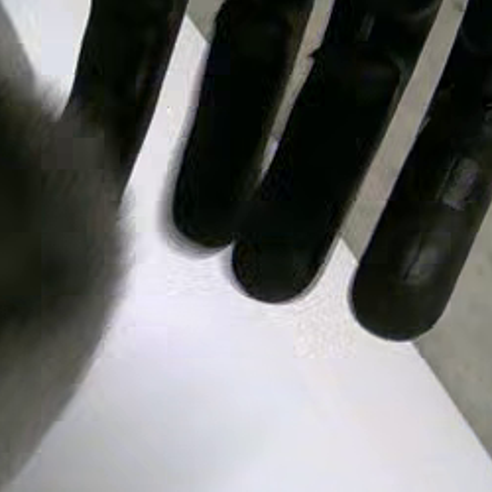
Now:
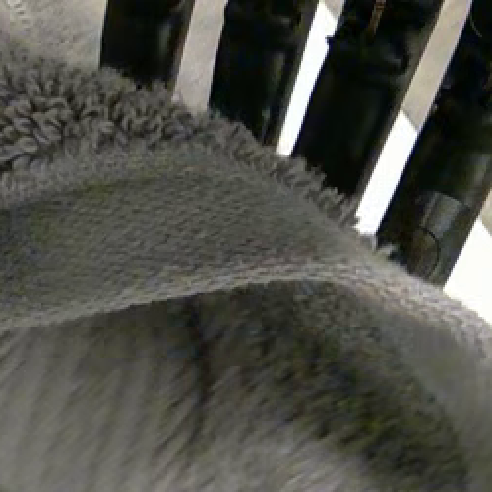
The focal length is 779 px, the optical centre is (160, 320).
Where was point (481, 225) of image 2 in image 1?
hidden
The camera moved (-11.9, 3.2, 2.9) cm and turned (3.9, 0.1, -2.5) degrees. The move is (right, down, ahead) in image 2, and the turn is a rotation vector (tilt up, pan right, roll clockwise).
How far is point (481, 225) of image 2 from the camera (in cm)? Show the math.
In image 1: hidden, so can't triangulate
Estimated depth ≈ 60.0 cm
